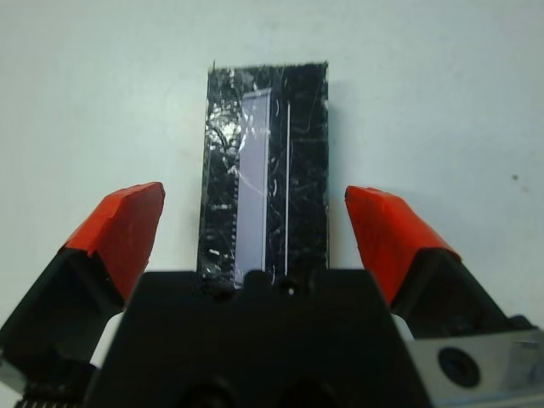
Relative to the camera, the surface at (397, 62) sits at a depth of 136 millimetres.
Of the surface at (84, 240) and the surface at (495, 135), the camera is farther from the surface at (495, 135).
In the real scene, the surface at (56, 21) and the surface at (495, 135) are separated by 282 millimetres, point to point.
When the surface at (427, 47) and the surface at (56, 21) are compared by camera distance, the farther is the surface at (56, 21).
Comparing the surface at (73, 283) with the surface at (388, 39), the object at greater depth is the surface at (388, 39).
